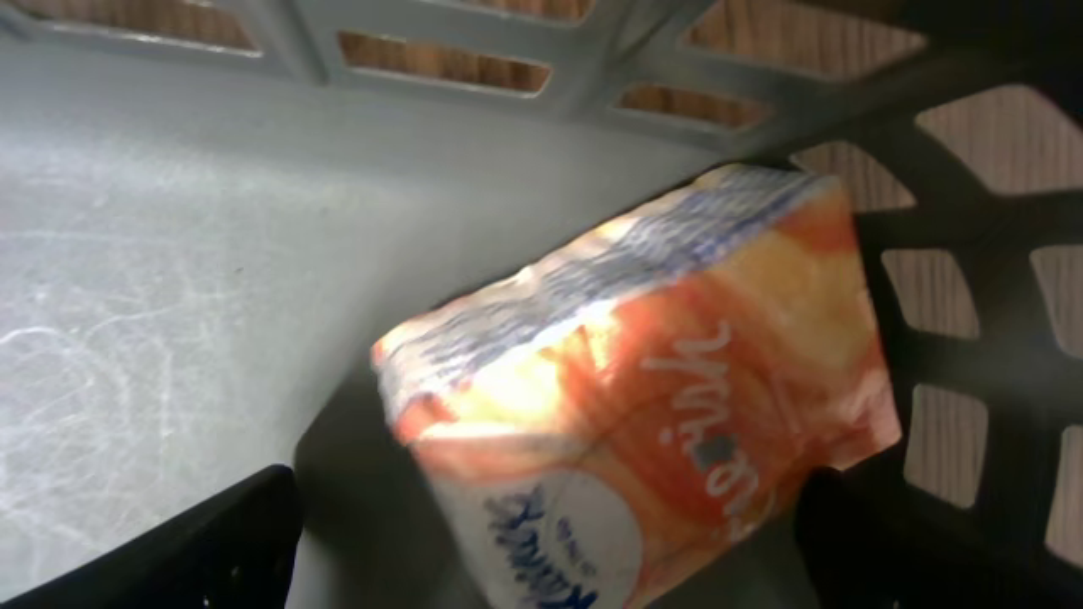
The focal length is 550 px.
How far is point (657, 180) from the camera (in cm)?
10.3
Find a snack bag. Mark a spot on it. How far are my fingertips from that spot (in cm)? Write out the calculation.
Where the fingertips would meet: pixel (540, 499), depth ≈ 9.5 cm
Snack bag: pixel (626, 395), depth ≈ 7.8 cm
Ahead = object depth − fingertip depth = 7.8 − 9.5 = -1.7 cm
Right of the fingertips ≈ 1.2 cm
Down from the fingertips ≈ -2.1 cm
Straight-line distance = √(ahead² + right² + down²) = √((-1.7)² + 1.2² + (-2.1)²) = 3.0 cm
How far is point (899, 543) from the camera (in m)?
0.068
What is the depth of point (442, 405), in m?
0.076
